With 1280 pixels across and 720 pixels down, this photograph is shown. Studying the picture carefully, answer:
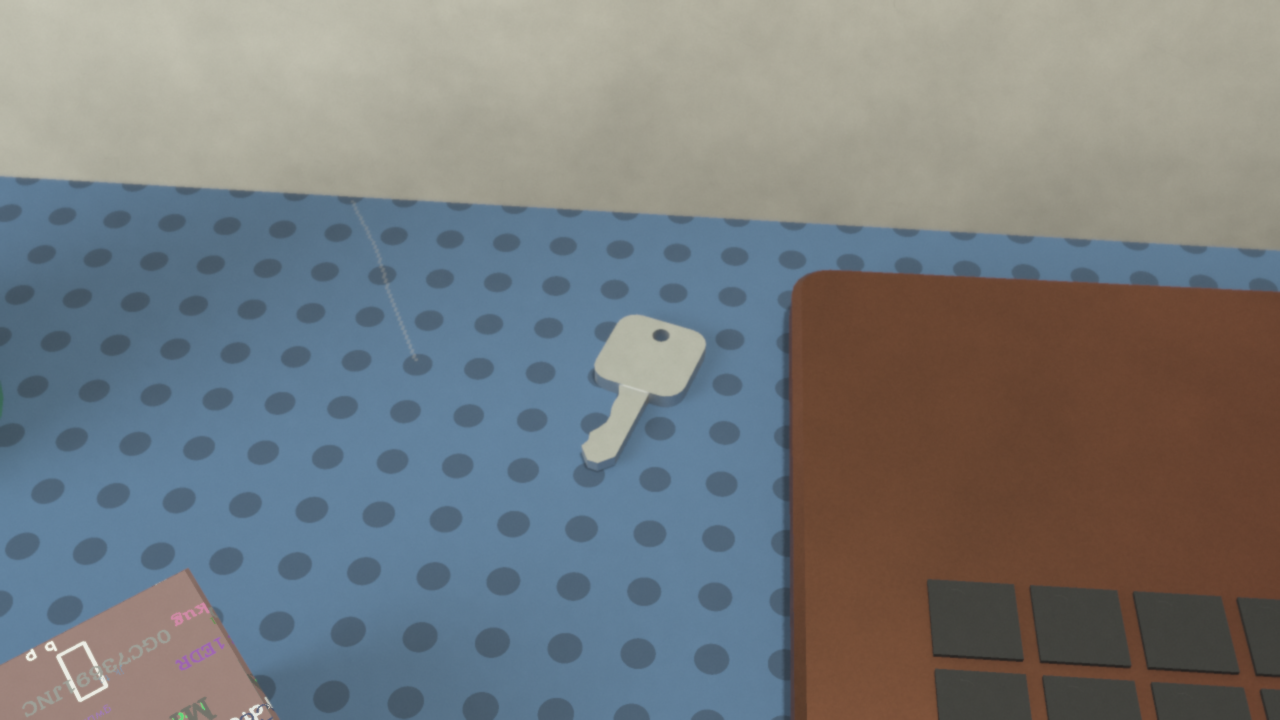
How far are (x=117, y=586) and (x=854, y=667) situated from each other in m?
0.144

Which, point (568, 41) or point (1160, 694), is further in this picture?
point (568, 41)

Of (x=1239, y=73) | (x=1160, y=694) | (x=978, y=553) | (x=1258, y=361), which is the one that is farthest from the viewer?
(x=1239, y=73)

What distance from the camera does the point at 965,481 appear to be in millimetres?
281

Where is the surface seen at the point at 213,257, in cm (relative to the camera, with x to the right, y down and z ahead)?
(-10.3, -2.5, 34.3)

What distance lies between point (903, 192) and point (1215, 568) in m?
0.278

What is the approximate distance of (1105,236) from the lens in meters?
0.533

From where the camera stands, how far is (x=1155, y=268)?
341 millimetres

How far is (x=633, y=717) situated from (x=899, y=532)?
0.203 feet

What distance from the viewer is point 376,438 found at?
0.305 m

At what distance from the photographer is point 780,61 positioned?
0.488 m

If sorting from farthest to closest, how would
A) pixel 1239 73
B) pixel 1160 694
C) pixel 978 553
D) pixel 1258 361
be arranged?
1. pixel 1239 73
2. pixel 1258 361
3. pixel 978 553
4. pixel 1160 694

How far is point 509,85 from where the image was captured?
505 millimetres

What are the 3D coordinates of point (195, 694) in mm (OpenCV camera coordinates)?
(-69, 52, 220)

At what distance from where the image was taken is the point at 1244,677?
0.825ft

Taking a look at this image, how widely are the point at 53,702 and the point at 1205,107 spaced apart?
0.416 metres

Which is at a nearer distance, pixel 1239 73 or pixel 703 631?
pixel 703 631

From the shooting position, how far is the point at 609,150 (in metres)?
0.523

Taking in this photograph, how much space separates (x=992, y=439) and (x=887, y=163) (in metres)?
0.245

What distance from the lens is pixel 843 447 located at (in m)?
0.287

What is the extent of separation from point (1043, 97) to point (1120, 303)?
194mm

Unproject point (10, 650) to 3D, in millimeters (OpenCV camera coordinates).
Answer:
(-120, 55, 269)
